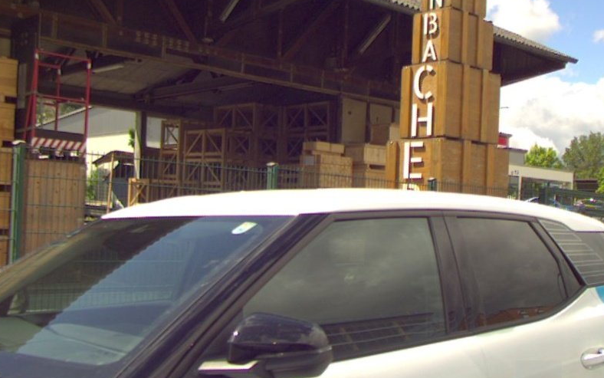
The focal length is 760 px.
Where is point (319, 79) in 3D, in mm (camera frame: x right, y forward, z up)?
(396, 18852, 2577)

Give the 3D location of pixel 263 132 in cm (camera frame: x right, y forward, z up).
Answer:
(-131, 2537, 180)

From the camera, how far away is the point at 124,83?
83.4 ft

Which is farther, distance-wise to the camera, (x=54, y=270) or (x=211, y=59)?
(x=211, y=59)

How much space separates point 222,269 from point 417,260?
3.82 feet

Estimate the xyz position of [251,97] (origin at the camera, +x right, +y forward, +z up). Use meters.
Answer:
(-1.92, 28.67, 3.29)

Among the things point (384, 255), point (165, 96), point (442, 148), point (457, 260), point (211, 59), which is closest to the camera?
point (384, 255)

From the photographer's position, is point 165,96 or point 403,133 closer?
point 403,133

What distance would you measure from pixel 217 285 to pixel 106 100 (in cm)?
2201

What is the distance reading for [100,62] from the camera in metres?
20.1

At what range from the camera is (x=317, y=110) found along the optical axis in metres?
26.6

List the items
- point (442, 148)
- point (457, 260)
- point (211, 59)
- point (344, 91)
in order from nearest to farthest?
point (457, 260) < point (442, 148) < point (211, 59) < point (344, 91)

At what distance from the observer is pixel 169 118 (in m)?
26.8

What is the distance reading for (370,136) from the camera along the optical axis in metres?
20.1

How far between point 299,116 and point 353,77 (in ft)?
22.4

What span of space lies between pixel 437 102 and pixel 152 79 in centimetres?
1690

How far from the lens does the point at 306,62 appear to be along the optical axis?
60.9ft

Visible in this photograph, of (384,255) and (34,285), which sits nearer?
(384,255)

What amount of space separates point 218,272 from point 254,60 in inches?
562

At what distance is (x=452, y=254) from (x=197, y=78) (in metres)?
21.8

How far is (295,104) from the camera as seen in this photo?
25.7 m

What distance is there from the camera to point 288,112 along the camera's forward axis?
2760 cm

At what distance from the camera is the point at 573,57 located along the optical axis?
20154 mm
